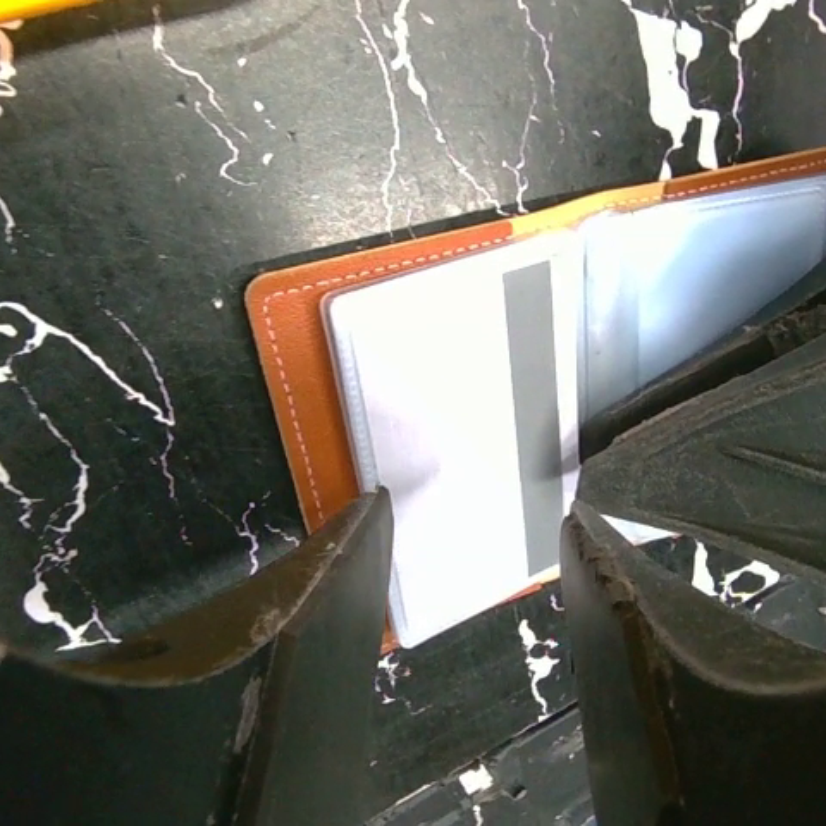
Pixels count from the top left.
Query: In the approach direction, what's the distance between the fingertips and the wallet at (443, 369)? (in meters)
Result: 0.031
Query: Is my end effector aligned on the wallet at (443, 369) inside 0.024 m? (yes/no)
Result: Yes
